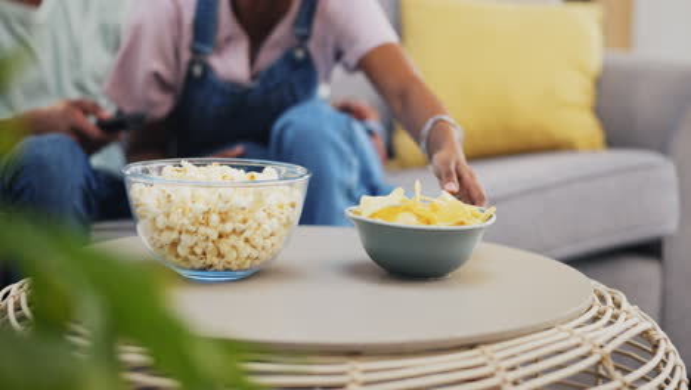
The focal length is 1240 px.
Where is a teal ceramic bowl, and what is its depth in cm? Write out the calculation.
Pixel: (418, 245)
Endpoints: (361, 241), (474, 248)
Size in the image = sqrt((474 - 361)^2 + (248 - 241)^2) = 113 px
True size: about 13.4 cm
Depth = focal length * true size / size in the image = 1240 * 13.4 / 113 = 147.0 cm
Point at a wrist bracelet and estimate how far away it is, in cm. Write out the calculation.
Pixel: (431, 124)
Endpoints: (420, 141), (455, 121)
Size in the image = sqrt((455 - 420)^2 + (141 - 121)^2) = 40 px
True size: about 6.5 cm
Depth = focal length * true size / size in the image = 1240 * 6.5 / 40 = 201.5 cm
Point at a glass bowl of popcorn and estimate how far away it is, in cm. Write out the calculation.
Pixel: (216, 213)
Endpoints: (132, 210), (300, 213)
Size in the image = sqrt((300 - 132)^2 + (213 - 210)^2) = 168 px
True size: about 19.0 cm
Depth = focal length * true size / size in the image = 1240 * 19.0 / 168 = 140.2 cm
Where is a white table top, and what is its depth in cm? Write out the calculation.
Pixel: (375, 299)
Endpoints: (96, 245), (588, 299)
Size in the image = sqrt((588 - 96)^2 + (299 - 245)^2) = 495 px
True size: about 54.6 cm
Depth = focal length * true size / size in the image = 1240 * 54.6 / 495 = 136.8 cm
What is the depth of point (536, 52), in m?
3.059
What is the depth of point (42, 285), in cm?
68.8
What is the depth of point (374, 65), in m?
2.262
